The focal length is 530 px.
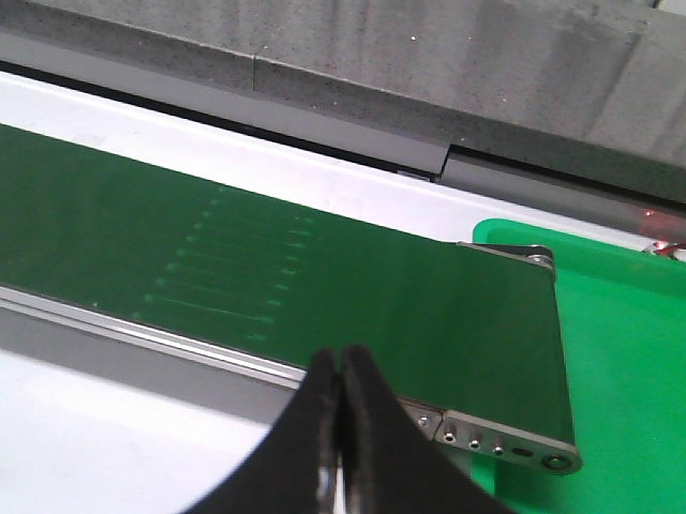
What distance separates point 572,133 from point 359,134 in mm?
217

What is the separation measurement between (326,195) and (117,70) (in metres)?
0.276

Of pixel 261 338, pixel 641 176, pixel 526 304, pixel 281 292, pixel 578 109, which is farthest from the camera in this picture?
pixel 578 109

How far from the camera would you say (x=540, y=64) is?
656 millimetres

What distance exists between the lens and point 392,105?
540 mm

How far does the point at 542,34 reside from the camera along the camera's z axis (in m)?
0.749

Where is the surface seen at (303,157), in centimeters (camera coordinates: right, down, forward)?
(-4.0, -9.7, 58.8)

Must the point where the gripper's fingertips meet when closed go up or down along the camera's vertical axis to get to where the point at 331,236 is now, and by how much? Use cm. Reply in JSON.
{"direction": "up", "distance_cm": 3.8}

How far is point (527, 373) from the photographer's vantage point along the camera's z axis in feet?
1.076

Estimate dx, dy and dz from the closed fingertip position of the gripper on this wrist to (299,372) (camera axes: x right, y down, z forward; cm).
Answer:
(-2.6, 4.2, 19.0)

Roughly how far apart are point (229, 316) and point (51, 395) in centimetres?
12.8

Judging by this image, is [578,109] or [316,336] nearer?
[316,336]

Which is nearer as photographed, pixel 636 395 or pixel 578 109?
pixel 636 395

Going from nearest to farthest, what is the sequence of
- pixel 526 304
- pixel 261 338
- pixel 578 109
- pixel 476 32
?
pixel 261 338
pixel 526 304
pixel 578 109
pixel 476 32

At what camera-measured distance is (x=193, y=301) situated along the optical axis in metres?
0.329

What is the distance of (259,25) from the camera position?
604mm

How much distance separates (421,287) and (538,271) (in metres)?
0.099

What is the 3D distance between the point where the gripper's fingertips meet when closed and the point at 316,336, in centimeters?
21.0

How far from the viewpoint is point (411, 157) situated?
0.589m

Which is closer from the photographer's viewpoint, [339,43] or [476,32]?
[339,43]

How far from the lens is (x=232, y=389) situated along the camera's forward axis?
1.196 feet

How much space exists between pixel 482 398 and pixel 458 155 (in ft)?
1.087

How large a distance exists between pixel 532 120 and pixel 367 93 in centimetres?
16.9

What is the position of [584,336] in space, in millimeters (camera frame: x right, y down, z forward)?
(209, 78, 452)

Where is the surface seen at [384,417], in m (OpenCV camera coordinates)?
(0.007, 0.027, 0.083)

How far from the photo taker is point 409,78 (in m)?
0.565

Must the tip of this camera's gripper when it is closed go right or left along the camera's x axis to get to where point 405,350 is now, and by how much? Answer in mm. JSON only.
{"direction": "right", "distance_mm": 38}
